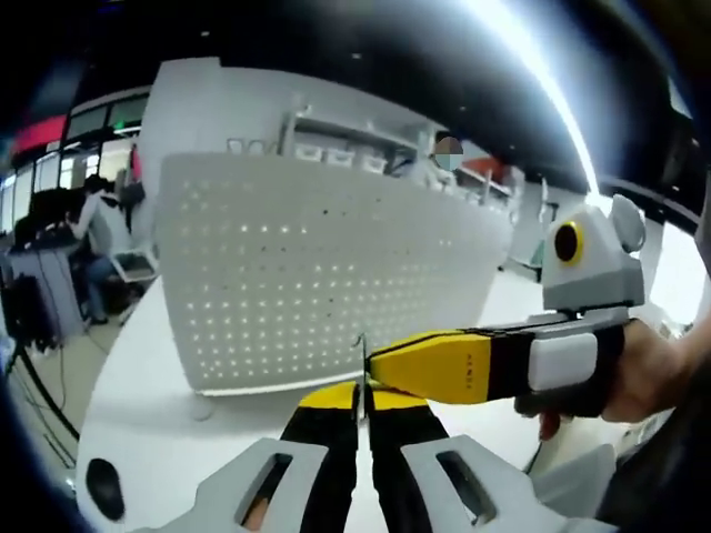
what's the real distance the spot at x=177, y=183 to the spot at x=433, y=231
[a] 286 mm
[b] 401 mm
b
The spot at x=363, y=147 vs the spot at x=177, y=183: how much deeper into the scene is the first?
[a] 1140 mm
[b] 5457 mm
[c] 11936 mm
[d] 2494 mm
d
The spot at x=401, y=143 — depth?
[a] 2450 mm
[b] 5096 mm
a
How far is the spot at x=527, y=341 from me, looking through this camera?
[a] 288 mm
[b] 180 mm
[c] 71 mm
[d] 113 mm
c
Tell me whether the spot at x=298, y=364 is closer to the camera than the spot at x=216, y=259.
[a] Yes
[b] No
b
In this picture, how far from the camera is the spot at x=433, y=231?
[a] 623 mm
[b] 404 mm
b
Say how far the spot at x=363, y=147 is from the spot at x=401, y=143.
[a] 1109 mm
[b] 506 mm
b
